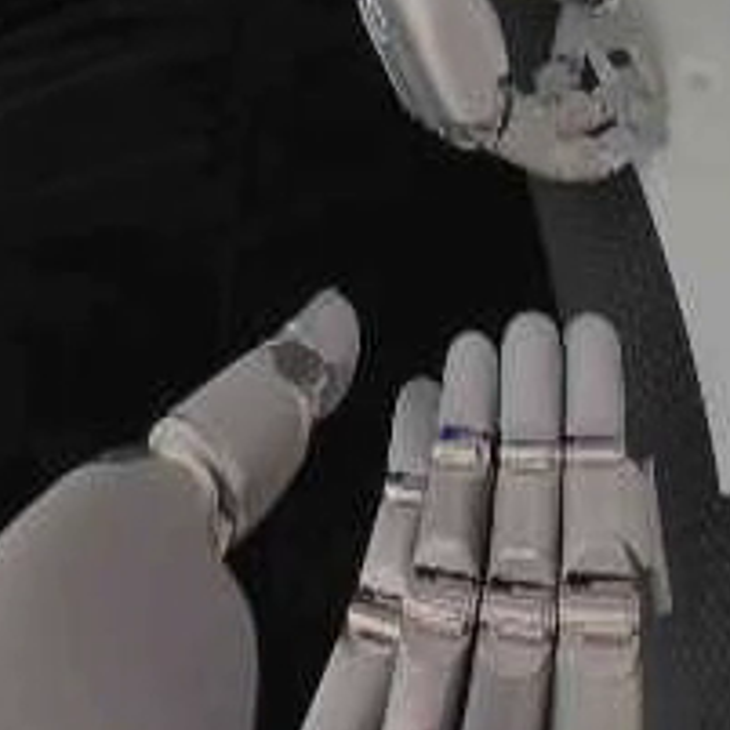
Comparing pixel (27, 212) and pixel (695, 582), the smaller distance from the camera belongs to pixel (695, 582).
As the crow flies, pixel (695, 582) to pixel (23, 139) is 1361 millimeters.
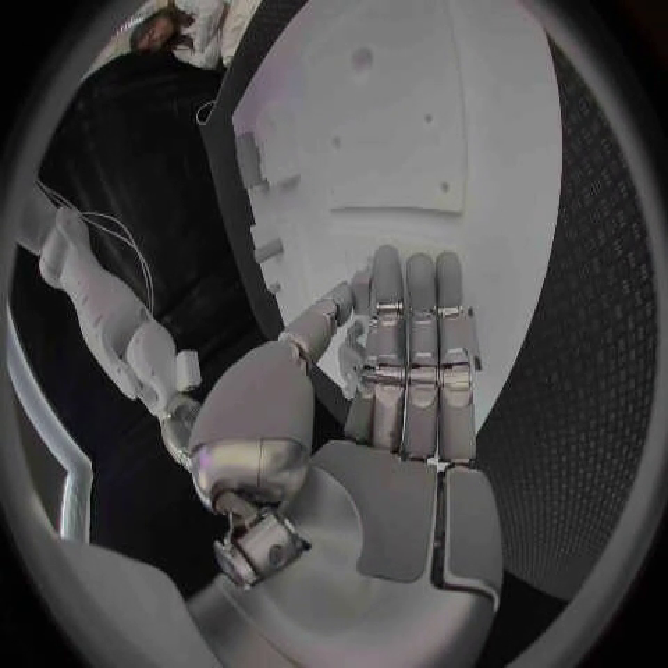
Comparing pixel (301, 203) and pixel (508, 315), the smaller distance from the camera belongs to pixel (508, 315).
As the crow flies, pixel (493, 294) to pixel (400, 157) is 82 millimeters.
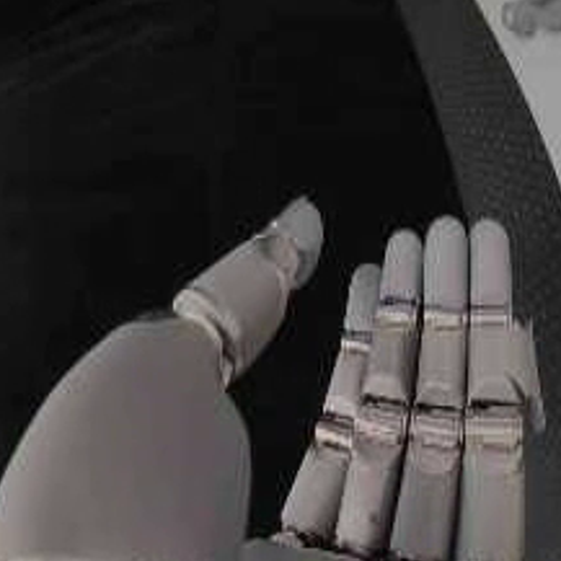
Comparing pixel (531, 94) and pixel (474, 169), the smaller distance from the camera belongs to pixel (531, 94).
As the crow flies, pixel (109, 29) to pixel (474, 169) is 1261 millimeters.
